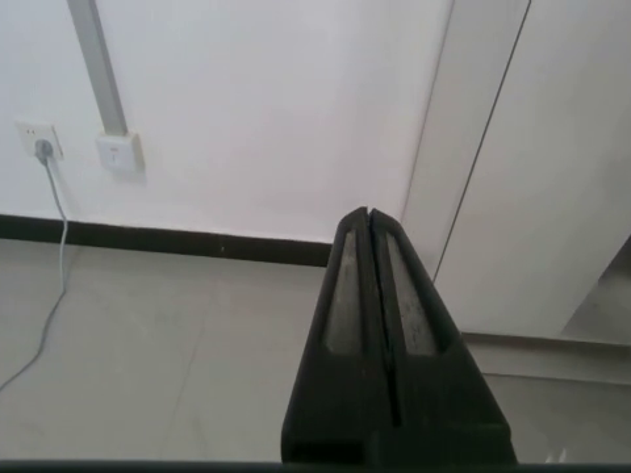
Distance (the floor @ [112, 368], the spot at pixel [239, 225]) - 35.0 centimeters
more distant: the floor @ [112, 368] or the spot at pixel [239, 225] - The spot at pixel [239, 225]
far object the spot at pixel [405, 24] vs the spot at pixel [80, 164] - The spot at pixel [80, 164]
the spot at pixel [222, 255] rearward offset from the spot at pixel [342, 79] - 23.1 centimeters
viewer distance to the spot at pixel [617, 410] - 76.6 centimeters
